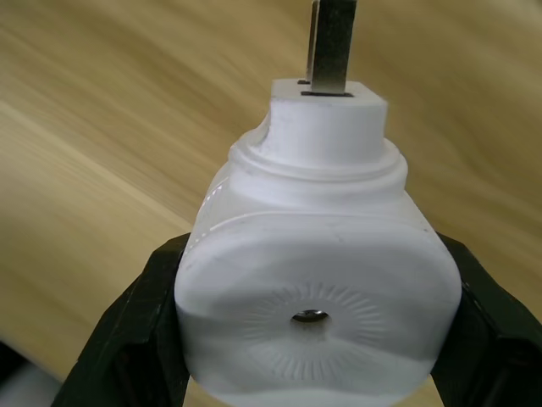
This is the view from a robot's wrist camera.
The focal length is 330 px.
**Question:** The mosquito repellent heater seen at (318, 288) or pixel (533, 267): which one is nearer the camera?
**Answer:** The mosquito repellent heater seen at (318, 288).

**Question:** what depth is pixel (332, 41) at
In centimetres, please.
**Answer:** ~6.2 centimetres.

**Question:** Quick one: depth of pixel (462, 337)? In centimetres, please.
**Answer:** ~6.4 centimetres.

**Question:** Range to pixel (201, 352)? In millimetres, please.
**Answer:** ~69 millimetres.

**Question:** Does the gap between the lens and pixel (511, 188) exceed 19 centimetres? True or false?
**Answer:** False.

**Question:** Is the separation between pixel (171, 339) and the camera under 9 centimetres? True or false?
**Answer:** True.

